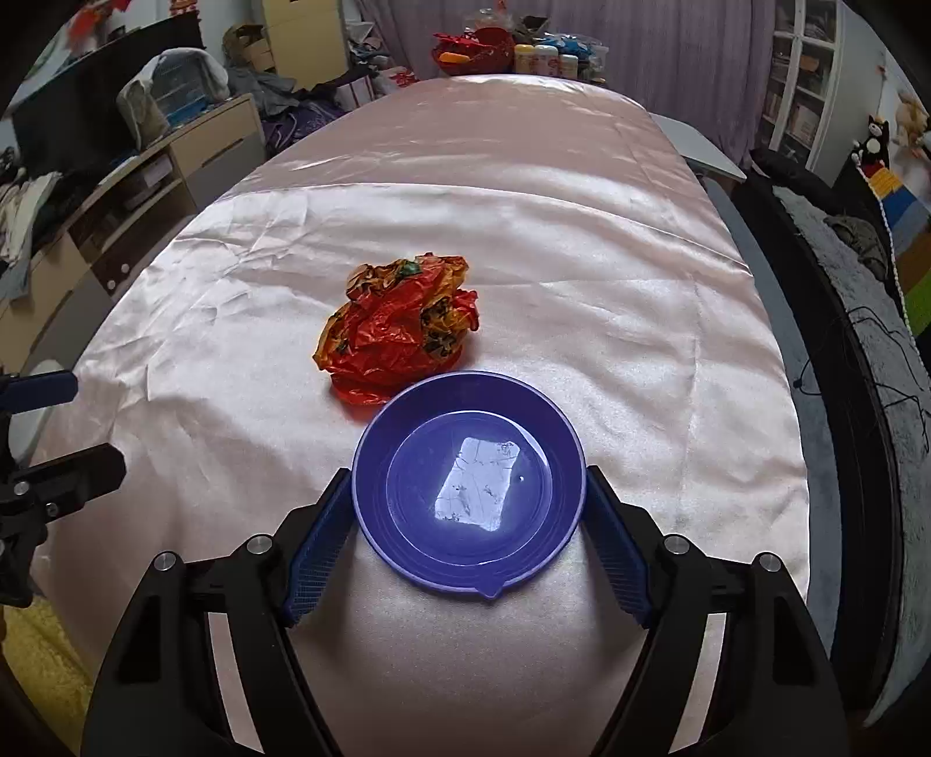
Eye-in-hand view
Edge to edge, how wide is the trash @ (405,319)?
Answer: Approx. 64 millimeters.
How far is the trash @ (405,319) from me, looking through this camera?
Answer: Approx. 129 millimeters.
